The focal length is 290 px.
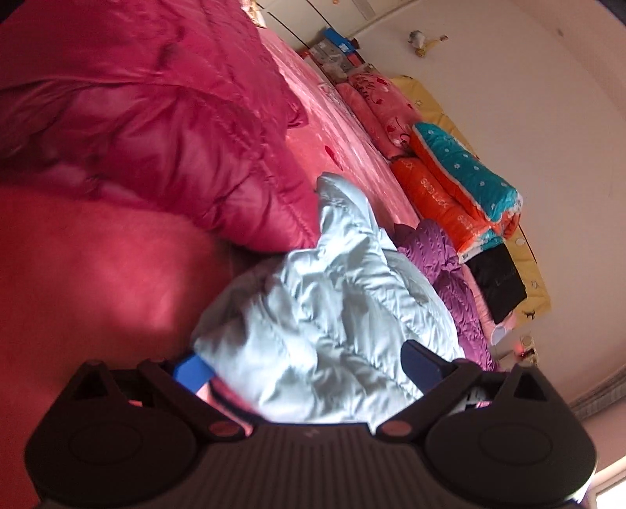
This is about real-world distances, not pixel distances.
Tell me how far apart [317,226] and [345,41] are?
2.475 metres

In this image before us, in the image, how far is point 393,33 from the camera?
183.0 cm

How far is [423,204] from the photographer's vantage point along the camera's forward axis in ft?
4.186

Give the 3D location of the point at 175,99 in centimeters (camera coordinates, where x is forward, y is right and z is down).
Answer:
(8.6, -5.1, -6.5)

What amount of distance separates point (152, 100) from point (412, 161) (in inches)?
58.34

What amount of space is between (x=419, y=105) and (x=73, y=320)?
219.8cm

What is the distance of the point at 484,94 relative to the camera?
1537mm

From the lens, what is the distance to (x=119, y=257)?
108 mm

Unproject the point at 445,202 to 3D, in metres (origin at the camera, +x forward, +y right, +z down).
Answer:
(1.224, 0.615, -0.333)

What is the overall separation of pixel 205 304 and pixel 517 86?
2.410 meters

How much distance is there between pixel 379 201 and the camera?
675mm

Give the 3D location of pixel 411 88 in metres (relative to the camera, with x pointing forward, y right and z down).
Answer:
(1.746, 0.730, -1.370)

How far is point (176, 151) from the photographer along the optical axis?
0.094m

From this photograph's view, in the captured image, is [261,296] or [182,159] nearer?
[182,159]

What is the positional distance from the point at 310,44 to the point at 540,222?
2323 mm

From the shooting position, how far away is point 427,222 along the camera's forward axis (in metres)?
0.591

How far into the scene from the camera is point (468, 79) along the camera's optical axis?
158.1cm

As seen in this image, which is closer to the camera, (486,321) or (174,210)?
(174,210)

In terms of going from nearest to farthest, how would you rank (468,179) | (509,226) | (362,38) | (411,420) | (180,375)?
(411,420) → (180,375) → (468,179) → (509,226) → (362,38)

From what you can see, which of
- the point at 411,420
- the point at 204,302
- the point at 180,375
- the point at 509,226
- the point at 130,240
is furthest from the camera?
the point at 509,226

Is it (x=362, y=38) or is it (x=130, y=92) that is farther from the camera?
(x=362, y=38)

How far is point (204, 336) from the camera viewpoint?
0.119 metres

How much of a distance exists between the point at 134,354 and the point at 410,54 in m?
2.641
